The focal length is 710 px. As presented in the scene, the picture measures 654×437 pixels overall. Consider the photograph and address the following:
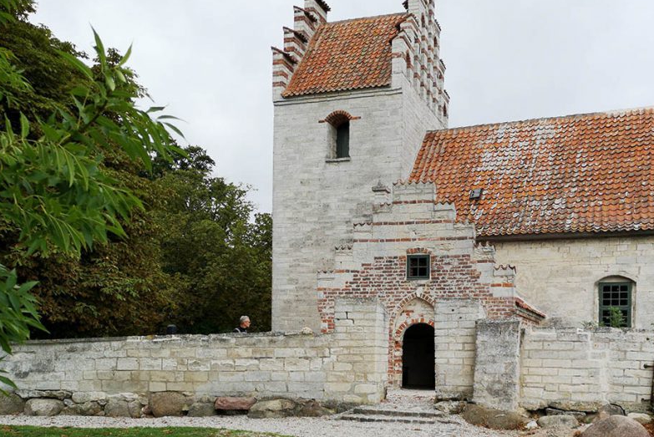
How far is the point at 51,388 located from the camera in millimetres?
15037

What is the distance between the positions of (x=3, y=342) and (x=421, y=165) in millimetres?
20605

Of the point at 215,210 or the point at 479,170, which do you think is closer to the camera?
the point at 479,170

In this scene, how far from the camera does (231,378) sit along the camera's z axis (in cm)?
1430

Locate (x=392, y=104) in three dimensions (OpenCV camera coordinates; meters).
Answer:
(2.15, -3.72, 23.14)

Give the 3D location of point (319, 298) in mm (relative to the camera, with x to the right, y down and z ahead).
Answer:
(-174, 1905, 16844)

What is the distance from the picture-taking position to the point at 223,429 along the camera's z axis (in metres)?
12.0

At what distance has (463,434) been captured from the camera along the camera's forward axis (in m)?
12.0

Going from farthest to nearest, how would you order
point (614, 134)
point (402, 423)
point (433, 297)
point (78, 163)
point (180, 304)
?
point (180, 304)
point (614, 134)
point (433, 297)
point (402, 423)
point (78, 163)

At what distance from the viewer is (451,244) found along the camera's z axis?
53.9 ft

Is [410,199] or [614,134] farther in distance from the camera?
[614,134]

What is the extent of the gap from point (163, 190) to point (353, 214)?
6.43 m

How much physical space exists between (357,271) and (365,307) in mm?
2845

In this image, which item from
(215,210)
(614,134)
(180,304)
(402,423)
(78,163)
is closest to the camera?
(78,163)

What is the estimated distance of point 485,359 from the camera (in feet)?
43.9

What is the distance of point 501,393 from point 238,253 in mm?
20707

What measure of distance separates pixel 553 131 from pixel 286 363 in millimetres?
13536

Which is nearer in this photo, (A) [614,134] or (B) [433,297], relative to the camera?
(B) [433,297]

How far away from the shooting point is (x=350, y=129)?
936 inches

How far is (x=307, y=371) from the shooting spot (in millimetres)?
14017

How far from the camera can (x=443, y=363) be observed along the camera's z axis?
552 inches

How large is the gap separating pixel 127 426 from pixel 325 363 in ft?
12.6

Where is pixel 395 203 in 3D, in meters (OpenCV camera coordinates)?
(1.65, -0.36, 17.03)
